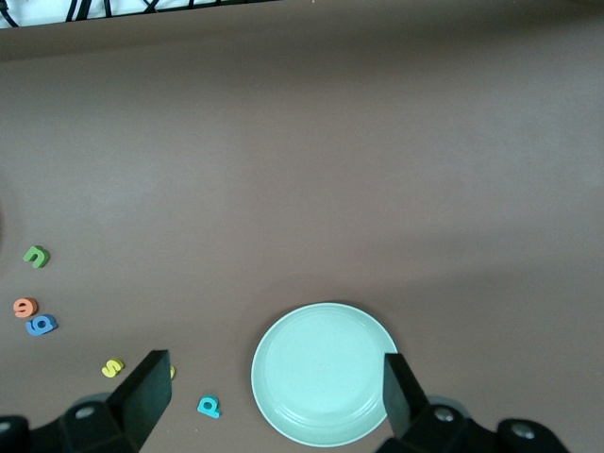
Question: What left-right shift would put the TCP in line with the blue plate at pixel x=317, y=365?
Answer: 3.2 centimetres to the right

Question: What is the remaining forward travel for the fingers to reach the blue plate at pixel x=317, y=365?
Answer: ~31.8 centimetres

